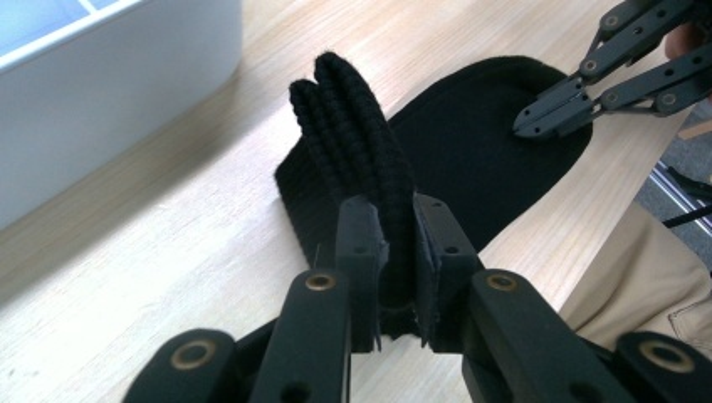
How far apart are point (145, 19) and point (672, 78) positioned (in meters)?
0.22

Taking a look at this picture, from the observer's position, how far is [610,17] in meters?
0.18

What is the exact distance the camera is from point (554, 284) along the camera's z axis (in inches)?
8.05

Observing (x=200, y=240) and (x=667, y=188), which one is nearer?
(x=200, y=240)

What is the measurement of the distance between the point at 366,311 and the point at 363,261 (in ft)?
0.04

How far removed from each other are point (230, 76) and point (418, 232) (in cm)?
14.8

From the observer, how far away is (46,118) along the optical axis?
11.2 cm

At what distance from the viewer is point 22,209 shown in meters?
0.14

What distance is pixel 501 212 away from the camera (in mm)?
206

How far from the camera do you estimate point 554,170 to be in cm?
22.1

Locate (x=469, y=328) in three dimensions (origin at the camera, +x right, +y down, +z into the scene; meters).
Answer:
(0.023, 0.025, 0.073)

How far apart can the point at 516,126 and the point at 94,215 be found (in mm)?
218

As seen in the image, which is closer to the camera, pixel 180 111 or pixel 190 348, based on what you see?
pixel 190 348

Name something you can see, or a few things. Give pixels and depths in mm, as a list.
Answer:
- sock [469,143]: 209 mm

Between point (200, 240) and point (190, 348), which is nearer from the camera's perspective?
point (190, 348)

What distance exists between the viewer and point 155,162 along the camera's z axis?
0.555 ft

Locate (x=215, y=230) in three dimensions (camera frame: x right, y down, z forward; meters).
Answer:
(-0.065, 0.013, 0.168)

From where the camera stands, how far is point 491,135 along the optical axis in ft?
0.70
